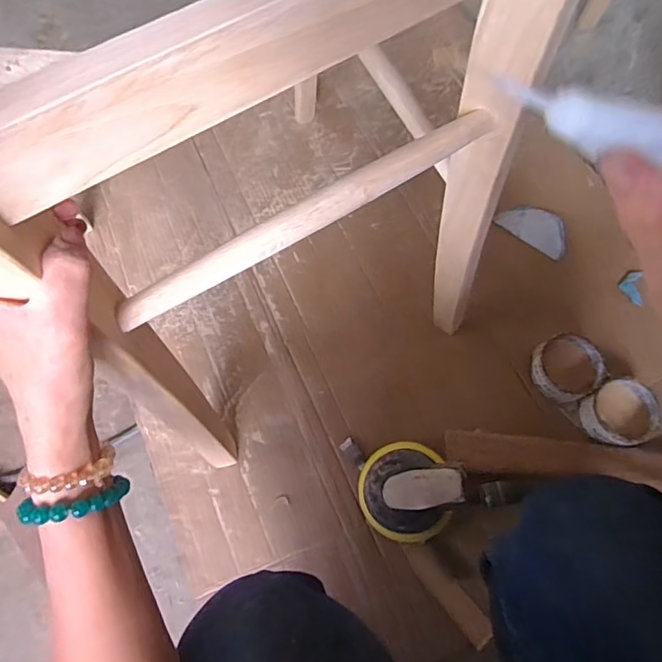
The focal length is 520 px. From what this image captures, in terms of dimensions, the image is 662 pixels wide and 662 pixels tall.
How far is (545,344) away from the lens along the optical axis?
0.696m

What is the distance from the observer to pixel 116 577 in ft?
0.981

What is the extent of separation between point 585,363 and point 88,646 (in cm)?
62.1

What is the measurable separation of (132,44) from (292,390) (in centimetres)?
55.0

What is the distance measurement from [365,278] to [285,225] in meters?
0.434

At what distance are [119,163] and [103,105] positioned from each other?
0.033 meters

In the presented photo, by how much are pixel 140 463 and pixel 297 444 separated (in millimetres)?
214

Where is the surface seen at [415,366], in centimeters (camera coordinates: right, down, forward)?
(12.1, 5.1, 73.8)

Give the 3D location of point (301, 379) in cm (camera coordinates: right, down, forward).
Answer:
(-4.2, 6.8, 72.8)

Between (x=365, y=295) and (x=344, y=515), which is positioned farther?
(x=365, y=295)

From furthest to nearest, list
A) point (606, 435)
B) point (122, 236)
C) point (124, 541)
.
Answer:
point (122, 236) > point (606, 435) > point (124, 541)

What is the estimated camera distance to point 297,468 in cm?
67.8

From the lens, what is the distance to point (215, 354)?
2.403 ft

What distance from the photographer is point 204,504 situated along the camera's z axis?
26.28 inches

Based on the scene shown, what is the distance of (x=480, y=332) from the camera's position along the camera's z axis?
0.730 metres

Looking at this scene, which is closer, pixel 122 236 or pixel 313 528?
pixel 313 528

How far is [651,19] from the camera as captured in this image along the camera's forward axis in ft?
3.093

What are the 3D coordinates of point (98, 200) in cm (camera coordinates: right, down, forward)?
(-38.4, -21.6, 84.7)

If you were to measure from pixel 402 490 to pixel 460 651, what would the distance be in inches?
7.81

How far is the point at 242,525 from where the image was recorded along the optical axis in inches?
25.82

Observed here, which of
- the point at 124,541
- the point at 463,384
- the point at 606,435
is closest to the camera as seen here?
the point at 124,541

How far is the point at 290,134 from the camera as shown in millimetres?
883

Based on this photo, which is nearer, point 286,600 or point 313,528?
point 286,600
